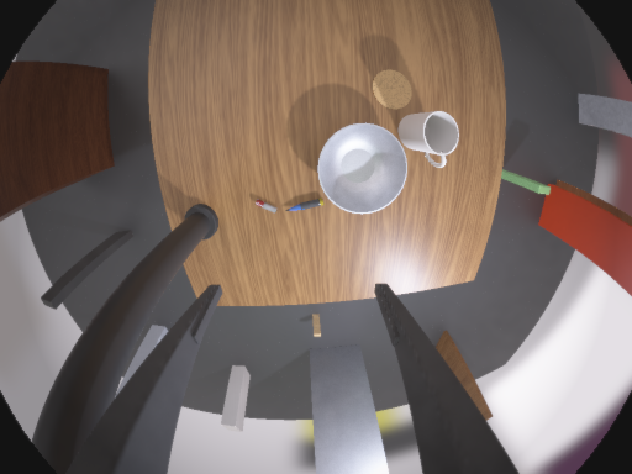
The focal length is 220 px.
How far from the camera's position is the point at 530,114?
1036mm

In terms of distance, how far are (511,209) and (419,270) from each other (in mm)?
1766

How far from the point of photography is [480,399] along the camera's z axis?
1.218 meters

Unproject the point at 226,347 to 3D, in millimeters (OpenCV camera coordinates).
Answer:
(-949, 1171, 1977)

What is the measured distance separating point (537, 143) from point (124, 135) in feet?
11.429

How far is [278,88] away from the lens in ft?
1.230

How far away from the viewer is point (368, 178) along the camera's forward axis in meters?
0.469

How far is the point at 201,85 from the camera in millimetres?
353

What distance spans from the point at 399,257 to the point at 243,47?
2.132 feet

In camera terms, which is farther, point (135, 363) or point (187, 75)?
point (135, 363)

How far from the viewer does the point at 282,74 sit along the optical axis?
0.362m

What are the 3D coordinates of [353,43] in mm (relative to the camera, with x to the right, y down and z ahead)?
(81, -413, 333)

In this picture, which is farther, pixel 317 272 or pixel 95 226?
pixel 95 226

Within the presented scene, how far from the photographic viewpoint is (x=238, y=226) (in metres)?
0.507

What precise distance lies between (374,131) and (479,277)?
7.073 ft

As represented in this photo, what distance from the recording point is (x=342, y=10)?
290mm

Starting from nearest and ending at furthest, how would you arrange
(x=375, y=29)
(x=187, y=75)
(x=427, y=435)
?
1. (x=427, y=435)
2. (x=375, y=29)
3. (x=187, y=75)

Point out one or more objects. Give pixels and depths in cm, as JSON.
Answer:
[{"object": "battery", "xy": [266, 205], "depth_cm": 47.5}, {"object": "coaster", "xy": [391, 89], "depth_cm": 37.9}, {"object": "bowl", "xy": [362, 168], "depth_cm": 45.8}, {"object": "marker", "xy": [307, 205], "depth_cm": 47.8}, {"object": "mug", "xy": [435, 133], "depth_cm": 40.2}]
